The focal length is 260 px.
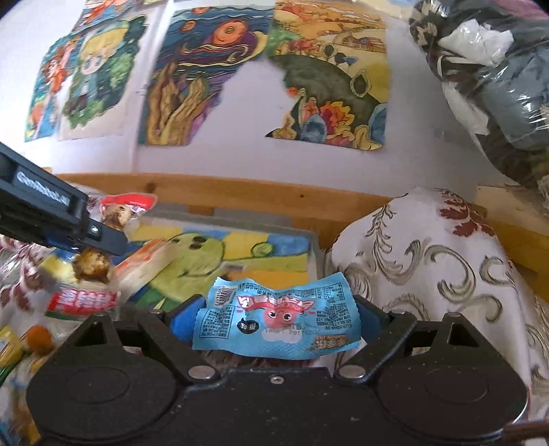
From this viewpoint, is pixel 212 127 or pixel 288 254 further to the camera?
pixel 212 127

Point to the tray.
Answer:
[314, 246]

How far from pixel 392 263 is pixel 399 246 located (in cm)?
2.6

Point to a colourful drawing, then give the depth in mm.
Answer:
(220,253), 386 mm

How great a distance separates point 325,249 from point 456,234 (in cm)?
22.8

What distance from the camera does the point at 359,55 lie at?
42.7cm

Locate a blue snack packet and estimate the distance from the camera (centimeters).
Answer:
(278, 316), 12.1 centimeters

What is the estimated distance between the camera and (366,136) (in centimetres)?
47.0

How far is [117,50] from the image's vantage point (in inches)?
17.15

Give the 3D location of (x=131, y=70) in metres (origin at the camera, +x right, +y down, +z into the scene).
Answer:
(-0.354, -0.404, 0.448)

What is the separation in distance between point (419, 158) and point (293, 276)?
0.379 metres

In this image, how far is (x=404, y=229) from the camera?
295 millimetres

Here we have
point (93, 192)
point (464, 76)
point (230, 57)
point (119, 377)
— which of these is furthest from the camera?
point (230, 57)

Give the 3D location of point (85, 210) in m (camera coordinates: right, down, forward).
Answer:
(-0.101, -0.014, 0.106)

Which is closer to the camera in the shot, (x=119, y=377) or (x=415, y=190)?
(x=119, y=377)

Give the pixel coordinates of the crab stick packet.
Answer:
(144,264)

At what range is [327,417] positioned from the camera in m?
0.042

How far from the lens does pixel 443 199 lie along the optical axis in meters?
0.291

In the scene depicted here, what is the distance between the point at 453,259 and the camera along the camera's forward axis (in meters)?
0.206

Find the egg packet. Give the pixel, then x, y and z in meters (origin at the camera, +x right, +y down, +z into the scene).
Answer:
(91, 264), at (-0.140, 0.021, 0.155)

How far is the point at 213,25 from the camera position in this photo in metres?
0.425

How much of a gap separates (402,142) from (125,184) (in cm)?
57.4
